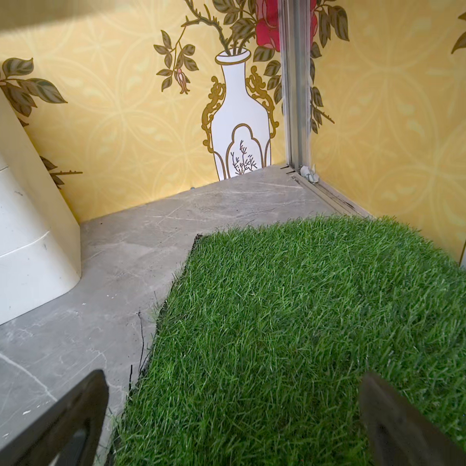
The axial distance from the jaws to the bottom drawer near <11, 284> is 18 centimeters.
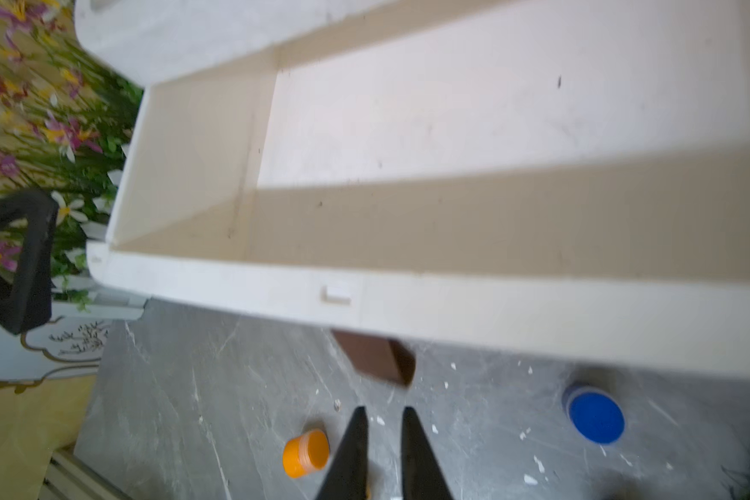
The axial distance from the jaws to the orange can near <305, 458> is 10 centimeters.
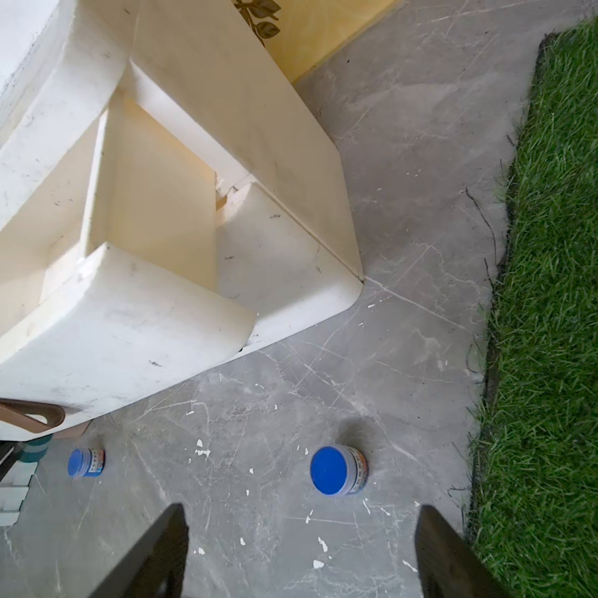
The axial distance from the jaws to the brown handle near <13, 411> is 9 centimeters.
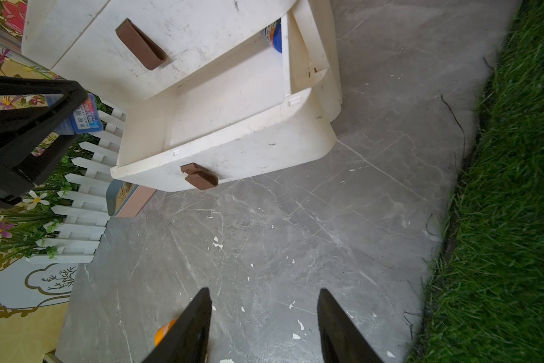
The axial distance from the jaws to the brown handle near <148, 52> is 17 centimeters.
